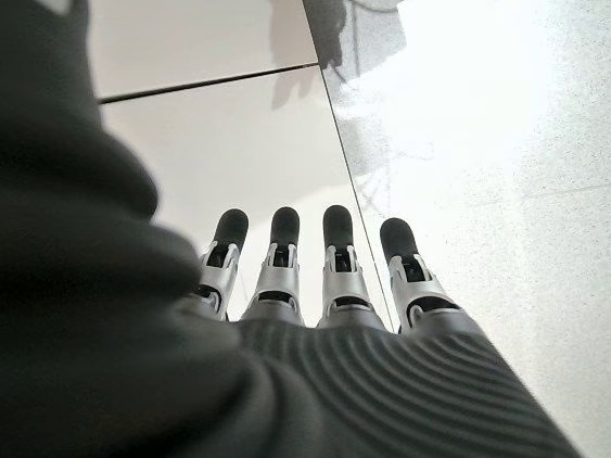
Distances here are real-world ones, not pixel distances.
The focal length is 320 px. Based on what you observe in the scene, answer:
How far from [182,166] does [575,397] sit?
2.657ft

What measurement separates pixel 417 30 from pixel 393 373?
1.691 feet

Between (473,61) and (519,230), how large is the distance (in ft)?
0.903

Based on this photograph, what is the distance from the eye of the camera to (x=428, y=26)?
0.452m

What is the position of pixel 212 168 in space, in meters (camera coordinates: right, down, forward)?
(-0.069, -0.045, 0.235)

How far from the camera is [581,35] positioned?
423mm

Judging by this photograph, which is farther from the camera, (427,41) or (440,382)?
(427,41)

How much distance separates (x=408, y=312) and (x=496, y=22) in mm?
503

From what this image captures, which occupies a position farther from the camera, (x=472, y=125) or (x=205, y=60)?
(x=472, y=125)

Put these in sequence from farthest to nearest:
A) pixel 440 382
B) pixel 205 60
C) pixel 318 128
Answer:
pixel 318 128, pixel 205 60, pixel 440 382

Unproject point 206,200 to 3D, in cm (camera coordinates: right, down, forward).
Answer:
(-7.1, -2.1, 22.7)

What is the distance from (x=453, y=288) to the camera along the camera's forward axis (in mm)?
612

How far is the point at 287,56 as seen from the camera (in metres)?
0.378

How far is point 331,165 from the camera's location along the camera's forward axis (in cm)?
46.6

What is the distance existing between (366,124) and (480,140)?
0.554 ft

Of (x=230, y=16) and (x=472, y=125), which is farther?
(x=472, y=125)

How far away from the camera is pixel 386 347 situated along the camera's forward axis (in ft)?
0.220

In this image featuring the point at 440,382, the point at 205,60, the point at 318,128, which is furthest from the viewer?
the point at 318,128

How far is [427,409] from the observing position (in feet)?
0.185

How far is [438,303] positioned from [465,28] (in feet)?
1.614

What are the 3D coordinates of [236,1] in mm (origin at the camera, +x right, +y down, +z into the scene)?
(-64, -211, 293)

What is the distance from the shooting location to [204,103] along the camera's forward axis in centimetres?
23.5

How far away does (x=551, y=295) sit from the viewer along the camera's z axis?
0.582m
